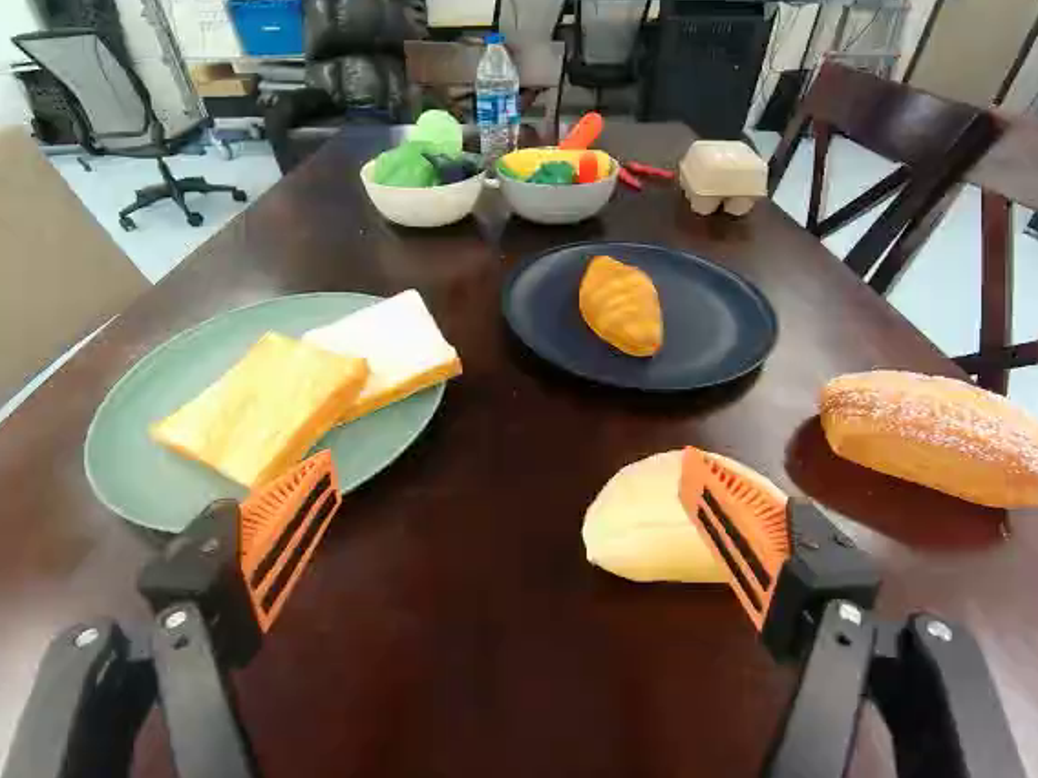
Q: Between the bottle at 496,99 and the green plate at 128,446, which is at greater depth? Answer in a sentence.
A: Between the bottle at 496,99 and the green plate at 128,446, the object deeper in the scene is the bottle.
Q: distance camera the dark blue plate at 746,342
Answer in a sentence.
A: In this image, the depth of the dark blue plate at 746,342 is roughly 38.6 cm.
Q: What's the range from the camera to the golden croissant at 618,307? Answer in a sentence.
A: The camera is separated from the golden croissant at 618,307 by 38.0 cm.
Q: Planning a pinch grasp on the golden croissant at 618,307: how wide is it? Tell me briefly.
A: The width of the golden croissant at 618,307 is 7.4 cm.
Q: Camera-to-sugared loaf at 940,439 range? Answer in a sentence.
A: In camera coordinates, the sugared loaf at 940,439 has a depth of 25.5 cm.
